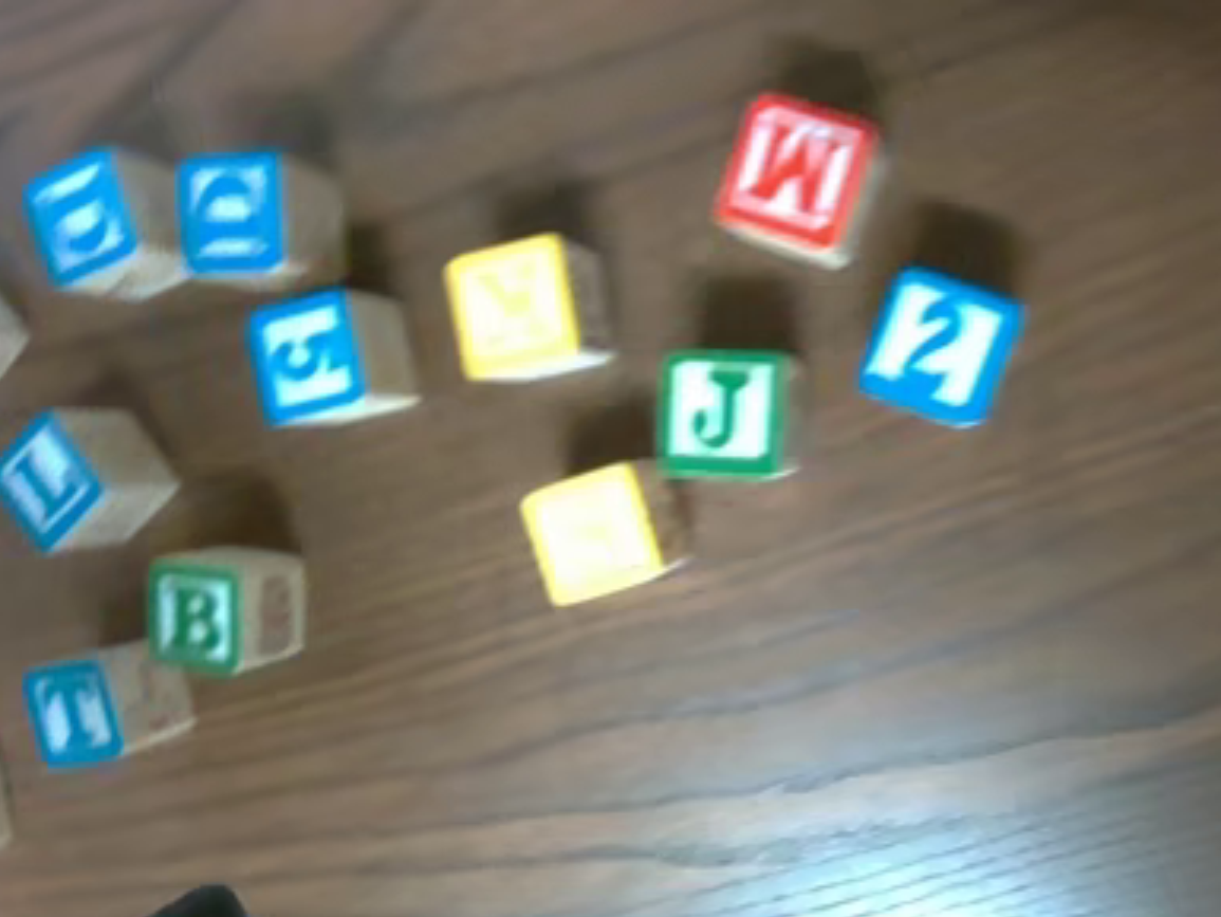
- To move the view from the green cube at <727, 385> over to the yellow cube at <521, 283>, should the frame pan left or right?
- left
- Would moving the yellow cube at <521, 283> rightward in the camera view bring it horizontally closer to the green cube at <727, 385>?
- yes
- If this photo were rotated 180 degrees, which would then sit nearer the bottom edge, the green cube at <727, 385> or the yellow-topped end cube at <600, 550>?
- the green cube
